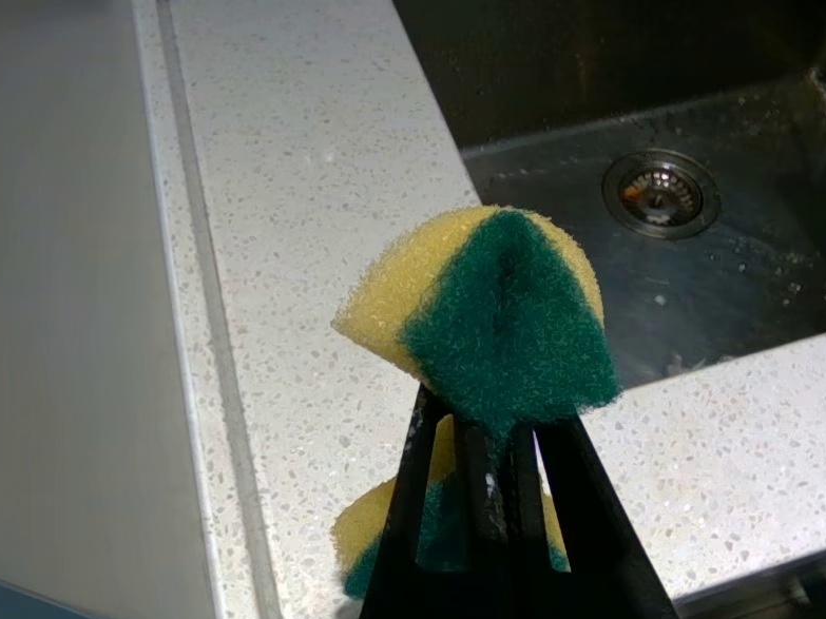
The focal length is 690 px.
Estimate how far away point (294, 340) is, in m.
0.36
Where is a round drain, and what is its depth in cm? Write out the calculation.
Pixel: (661, 198)
Opposite edges: (603, 194), (717, 194)
Span in pixels = 717 − 603 = 114 px
Real span ≈ 11.7 cm
Depth = focal length × real span / span in pixels = 690 × 11.7 / 114 = 70.8 cm
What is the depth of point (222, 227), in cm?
39.7
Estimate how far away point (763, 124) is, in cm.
74.0
